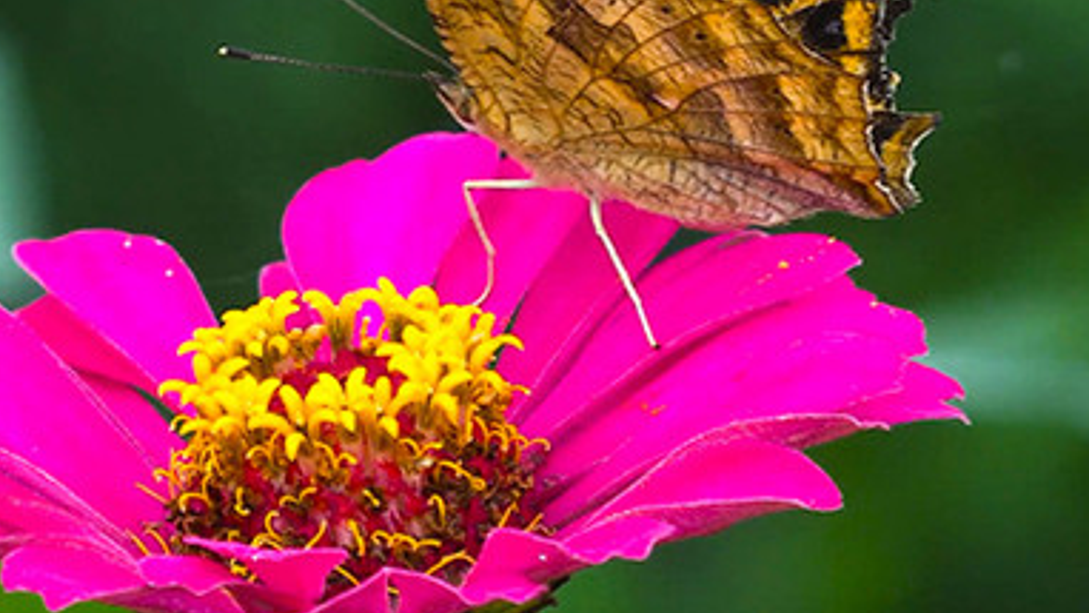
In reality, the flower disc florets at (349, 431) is 1.9 cm wide.
